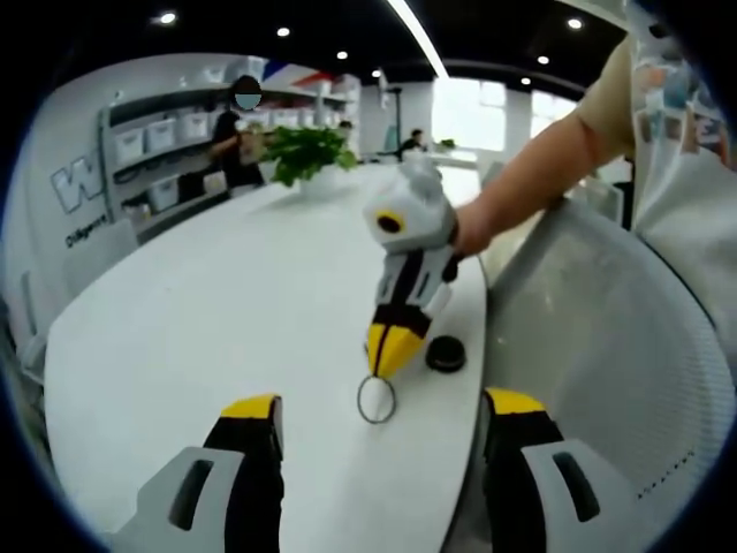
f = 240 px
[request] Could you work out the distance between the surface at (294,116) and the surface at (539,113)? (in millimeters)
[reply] 4321
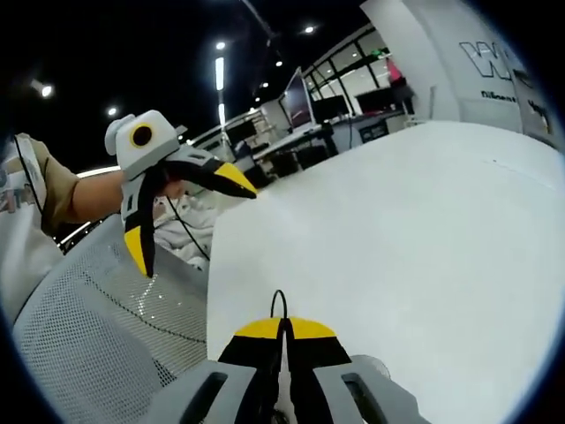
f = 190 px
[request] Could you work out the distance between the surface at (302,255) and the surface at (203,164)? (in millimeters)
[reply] 151
